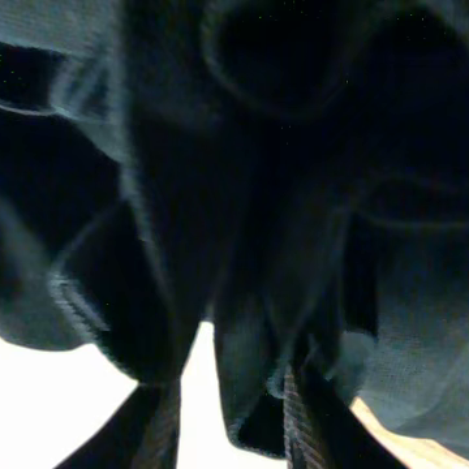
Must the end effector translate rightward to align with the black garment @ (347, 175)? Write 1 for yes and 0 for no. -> 1
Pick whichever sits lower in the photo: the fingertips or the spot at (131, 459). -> the spot at (131, 459)
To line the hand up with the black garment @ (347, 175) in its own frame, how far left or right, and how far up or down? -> right by 25 mm; up by 44 mm
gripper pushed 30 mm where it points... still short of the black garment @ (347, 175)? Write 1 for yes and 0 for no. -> 0
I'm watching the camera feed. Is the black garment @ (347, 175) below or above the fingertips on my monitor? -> above
